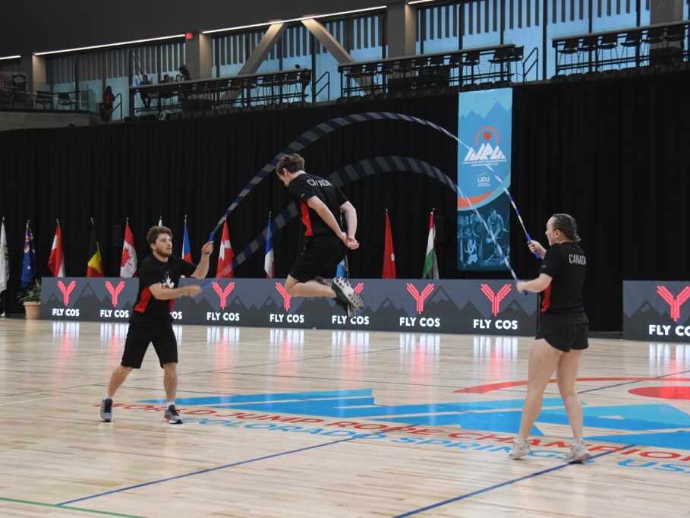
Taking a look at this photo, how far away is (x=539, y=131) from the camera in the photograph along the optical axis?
20822mm

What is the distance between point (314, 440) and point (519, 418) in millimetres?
2059

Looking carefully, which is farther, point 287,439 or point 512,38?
point 512,38

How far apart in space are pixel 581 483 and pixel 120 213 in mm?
22471

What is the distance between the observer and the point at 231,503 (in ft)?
16.3

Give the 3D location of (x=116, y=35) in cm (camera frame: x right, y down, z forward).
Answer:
(-742, -726, 2901)

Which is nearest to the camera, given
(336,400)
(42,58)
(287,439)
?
(287,439)

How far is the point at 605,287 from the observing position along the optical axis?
65.8 feet

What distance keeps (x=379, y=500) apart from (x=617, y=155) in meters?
16.5

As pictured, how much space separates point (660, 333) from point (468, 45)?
421 inches

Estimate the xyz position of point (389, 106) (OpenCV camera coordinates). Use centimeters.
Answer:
(111, -378, 2221)

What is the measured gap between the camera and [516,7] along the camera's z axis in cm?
2343

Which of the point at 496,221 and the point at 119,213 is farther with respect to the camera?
the point at 119,213

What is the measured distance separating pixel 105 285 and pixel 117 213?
4.13m

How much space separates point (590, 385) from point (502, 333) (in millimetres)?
7902

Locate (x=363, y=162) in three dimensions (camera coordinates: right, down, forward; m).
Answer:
(0.46, -2.47, 22.82)

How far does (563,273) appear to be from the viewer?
615 centimetres

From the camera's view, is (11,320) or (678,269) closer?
(678,269)

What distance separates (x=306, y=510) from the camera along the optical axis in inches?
191

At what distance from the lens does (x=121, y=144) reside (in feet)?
85.8

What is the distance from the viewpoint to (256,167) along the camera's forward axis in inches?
965

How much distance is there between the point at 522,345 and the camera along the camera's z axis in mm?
15854

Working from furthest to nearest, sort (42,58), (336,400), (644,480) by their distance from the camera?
1. (42,58)
2. (336,400)
3. (644,480)
